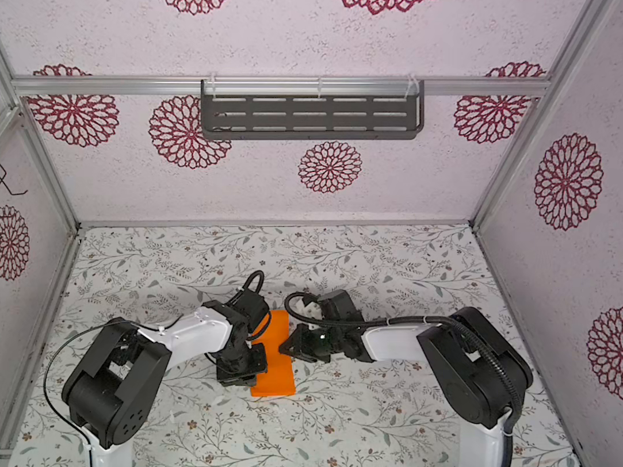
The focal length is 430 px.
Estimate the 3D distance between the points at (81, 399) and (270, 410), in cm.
47.4
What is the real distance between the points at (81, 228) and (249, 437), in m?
0.794
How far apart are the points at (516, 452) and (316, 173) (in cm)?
78.5
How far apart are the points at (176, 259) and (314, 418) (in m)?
0.550
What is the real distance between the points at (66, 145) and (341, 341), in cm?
82.7
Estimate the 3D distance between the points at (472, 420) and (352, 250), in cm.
68.6
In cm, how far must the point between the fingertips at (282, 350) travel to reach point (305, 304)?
12.2
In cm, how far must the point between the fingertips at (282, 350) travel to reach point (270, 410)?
14.2
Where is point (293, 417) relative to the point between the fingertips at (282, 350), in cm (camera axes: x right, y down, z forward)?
1.7, 11.8, -9.8
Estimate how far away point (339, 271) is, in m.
1.134
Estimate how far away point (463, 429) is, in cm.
58.8
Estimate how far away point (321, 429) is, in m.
0.868
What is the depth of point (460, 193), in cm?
121.8
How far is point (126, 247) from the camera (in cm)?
119.3
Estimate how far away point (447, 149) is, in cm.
111.0
